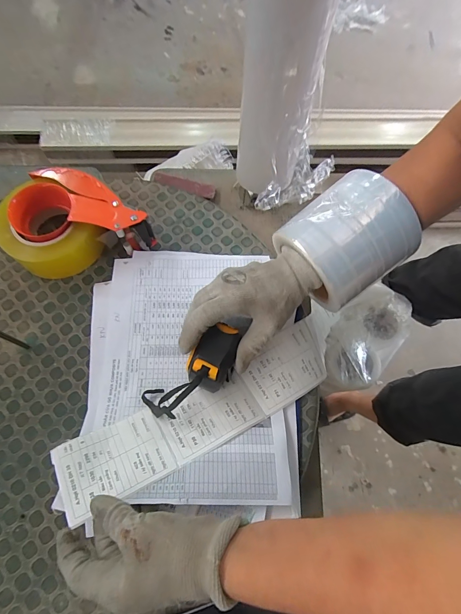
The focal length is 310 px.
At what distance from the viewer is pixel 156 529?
0.21 metres

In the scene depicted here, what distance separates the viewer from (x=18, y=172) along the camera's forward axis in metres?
0.52

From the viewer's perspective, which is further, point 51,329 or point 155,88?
point 155,88

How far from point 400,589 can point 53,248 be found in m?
0.45

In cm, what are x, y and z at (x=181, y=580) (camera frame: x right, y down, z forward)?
(-3.3, 18.4, 19.1)

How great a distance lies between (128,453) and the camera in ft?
0.99

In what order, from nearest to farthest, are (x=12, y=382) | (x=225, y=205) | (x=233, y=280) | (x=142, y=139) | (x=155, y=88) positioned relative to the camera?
(x=233, y=280)
(x=12, y=382)
(x=225, y=205)
(x=142, y=139)
(x=155, y=88)

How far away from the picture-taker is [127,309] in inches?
15.08

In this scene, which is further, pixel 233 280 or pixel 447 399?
pixel 447 399

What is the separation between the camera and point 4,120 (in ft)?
3.98

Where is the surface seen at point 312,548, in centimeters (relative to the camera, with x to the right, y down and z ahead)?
(5.6, 16.6, 20.3)

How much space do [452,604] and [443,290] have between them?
0.70 metres

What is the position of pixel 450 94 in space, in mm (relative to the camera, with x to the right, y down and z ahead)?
(952, -917, 1493)

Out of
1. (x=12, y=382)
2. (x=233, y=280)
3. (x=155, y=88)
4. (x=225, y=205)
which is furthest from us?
(x=155, y=88)

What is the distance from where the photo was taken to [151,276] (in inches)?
15.69

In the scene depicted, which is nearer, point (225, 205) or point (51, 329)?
point (51, 329)

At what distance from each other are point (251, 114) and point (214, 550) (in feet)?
1.44

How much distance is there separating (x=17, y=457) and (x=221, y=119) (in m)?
1.26

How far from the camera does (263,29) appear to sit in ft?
1.04

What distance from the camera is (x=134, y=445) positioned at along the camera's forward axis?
30.7 centimetres

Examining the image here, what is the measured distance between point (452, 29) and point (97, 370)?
7.284 feet

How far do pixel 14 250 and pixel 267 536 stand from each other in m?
0.41

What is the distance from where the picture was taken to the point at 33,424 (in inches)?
13.33
